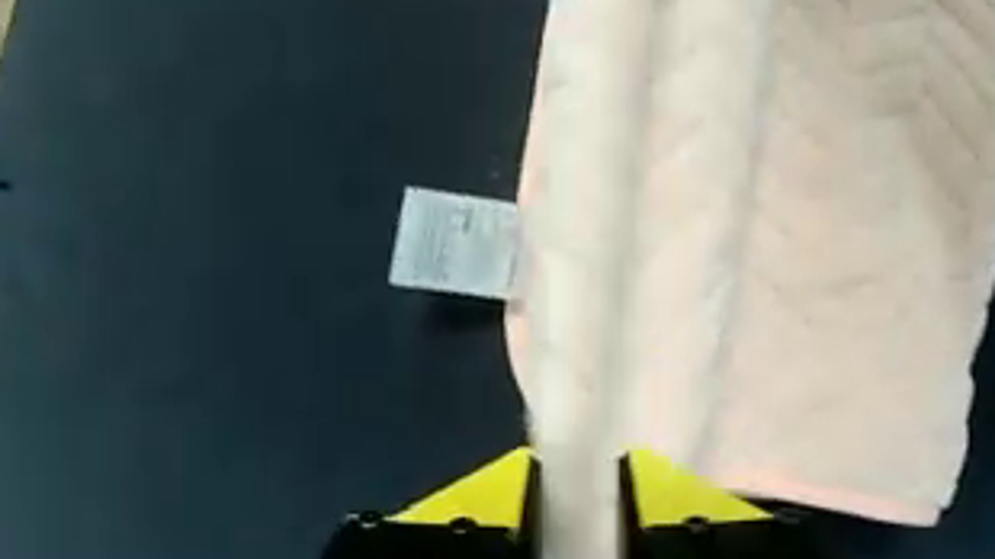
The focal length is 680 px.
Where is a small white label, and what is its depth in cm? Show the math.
Location: (460, 239)
Edge pixels: (449, 294), (463, 196)
Size in the image = √((463 - 449)² + (294 - 196)²) = 99 px
Real size ≈ 3.3 cm
Depth = focal length · real size / size in the image = 680 · 3.3 / 99 = 22.7 cm
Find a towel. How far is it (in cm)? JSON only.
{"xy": [768, 165], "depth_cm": 16.2}
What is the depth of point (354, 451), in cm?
22.3
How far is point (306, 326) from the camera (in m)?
0.225
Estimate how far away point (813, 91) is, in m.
0.165
